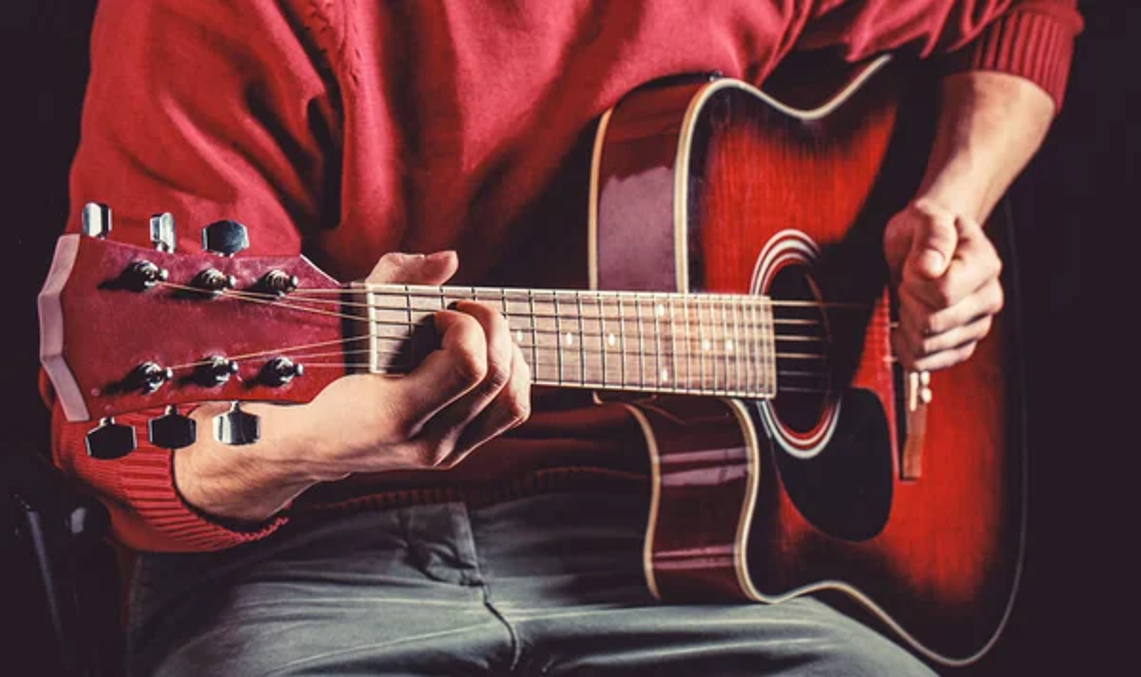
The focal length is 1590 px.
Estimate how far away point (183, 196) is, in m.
0.81
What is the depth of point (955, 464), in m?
1.08
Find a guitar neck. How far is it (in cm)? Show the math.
Pixel: (594, 337)
Edge pixels: (358, 314), (773, 352)
Size in the image = sqrt((773 - 358)^2 + (352 - 314)^2) = 417 px
Actual size ≈ 22.3 cm
Distance from the camera = focal length * actual size / size in the image = 1590 * 22.3 / 417 = 85.0 cm
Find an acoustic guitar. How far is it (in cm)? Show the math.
Pixel: (664, 341)
Edge pixels: (56, 272), (1014, 409)
Size in the image = sqrt((1014 - 56)^2 + (409 - 272)^2) = 968 px
Actual size ≈ 56.5 cm
Distance from the camera = focal length * actual size / size in the image = 1590 * 56.5 / 968 = 92.8 cm
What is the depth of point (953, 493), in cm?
107.9
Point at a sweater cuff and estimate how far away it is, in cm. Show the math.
Pixel: (158, 501)
Edge pixels: (65, 440), (232, 546)
Size in the image = sqrt((232 - 65)^2 + (546 - 440)^2) = 198 px
Actual size ≈ 10.6 cm
Distance from the camera = focal length * actual size / size in the image = 1590 * 10.6 / 198 = 85.1 cm
